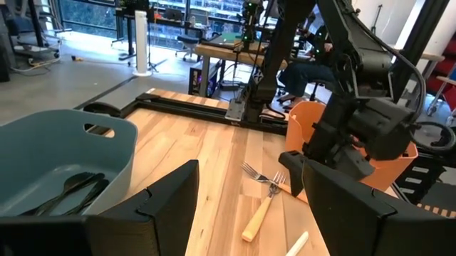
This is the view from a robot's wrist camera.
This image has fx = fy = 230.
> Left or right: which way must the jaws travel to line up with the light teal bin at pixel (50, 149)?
Hmm, left.
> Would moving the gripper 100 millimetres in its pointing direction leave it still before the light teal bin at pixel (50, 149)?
Yes
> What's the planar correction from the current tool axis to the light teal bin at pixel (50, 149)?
The gripper should go 334 millimetres left and 117 millimetres down.
